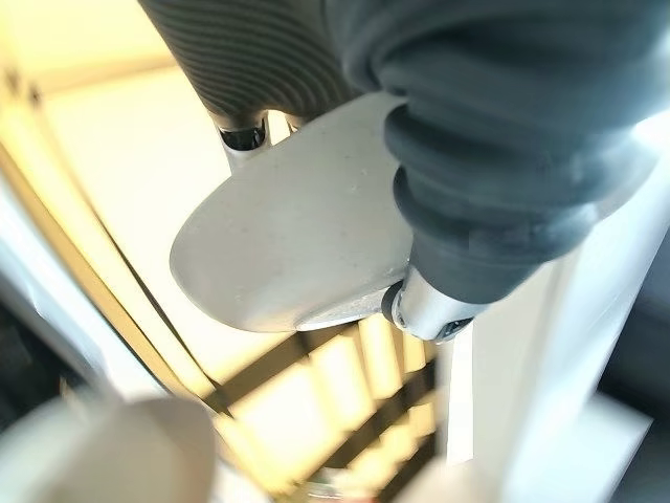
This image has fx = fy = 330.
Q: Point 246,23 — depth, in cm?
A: 6.5
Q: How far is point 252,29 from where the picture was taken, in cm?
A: 6.6
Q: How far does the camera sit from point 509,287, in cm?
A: 8.6
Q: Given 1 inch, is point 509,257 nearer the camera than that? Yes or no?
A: No
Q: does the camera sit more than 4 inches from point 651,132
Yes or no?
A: No
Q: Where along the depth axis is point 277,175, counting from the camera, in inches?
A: 3.5
